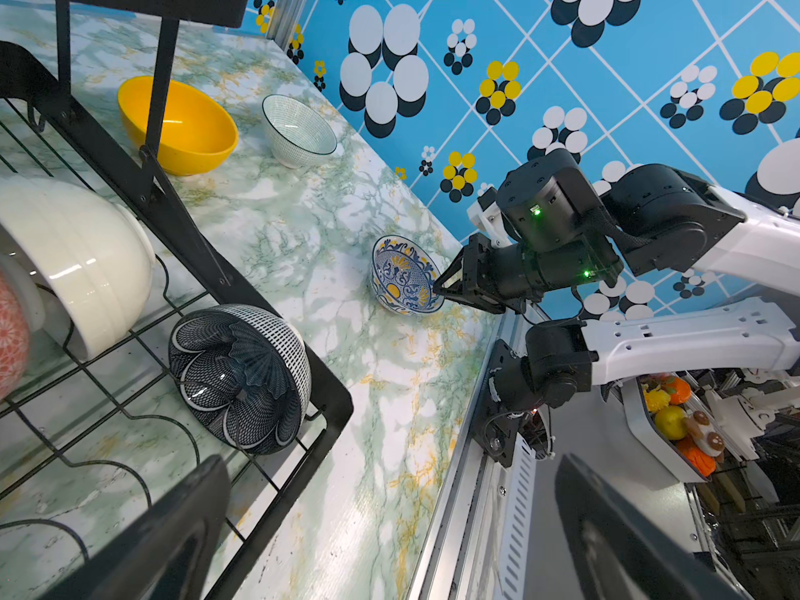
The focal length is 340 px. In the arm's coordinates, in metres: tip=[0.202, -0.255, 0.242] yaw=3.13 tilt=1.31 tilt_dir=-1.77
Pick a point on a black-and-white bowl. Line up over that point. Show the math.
Black-and-white bowl: at (238, 379)
Where the gripper would land: (200, 570)
Gap right in the image ~ -0.017 m, ignoring height (the point only appears right of the landing spot because of the viewpoint)
Gap up in the image ~ 0.119 m
Image right, in the arm's axes = (cos(yaw), sin(yaw)) = (cos(3.13), sin(3.13)) = (-1.000, 0.012)
Image up, in the arm's axes = (-sin(yaw), cos(yaw)) = (-0.012, -1.000)
Move = gap right * image right + gap up * image up = -0.017 * (-1.000, 0.012) + 0.119 * (-0.012, -1.000) = (0.016, -0.119) m
Goal = tip + move = (0.202, -0.255) + (0.016, -0.119) = (0.218, -0.374) m
Length of the move = sqrt(0.016**2 + (-0.119)**2) = 0.120 m
Already lined up (within 0.02 m)? 0.120 >= 0.02, so no
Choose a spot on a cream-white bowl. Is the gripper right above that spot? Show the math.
Cream-white bowl: at (60, 260)
Where the gripper would land: (200, 570)
Gap right in the image ~ -0.134 m
Gap up in the image ~ 0.102 m
Image right, in the arm's axes = (cos(yaw), sin(yaw)) = (cos(3.13), sin(3.13)) = (-1.000, 0.012)
Image up, in the arm's axes = (-sin(yaw), cos(yaw)) = (-0.012, -1.000)
Move = gap right * image right + gap up * image up = -0.134 * (-1.000, 0.012) + 0.102 * (-0.012, -1.000) = (0.133, -0.104) m
Goal = tip + move = (0.202, -0.255) + (0.133, -0.104) = (0.335, -0.359) m
Length of the move = sqrt(0.133**2 + (-0.104)**2) = 0.169 m
Lined up (within 0.02 m)? 0.169 >= 0.02, so no
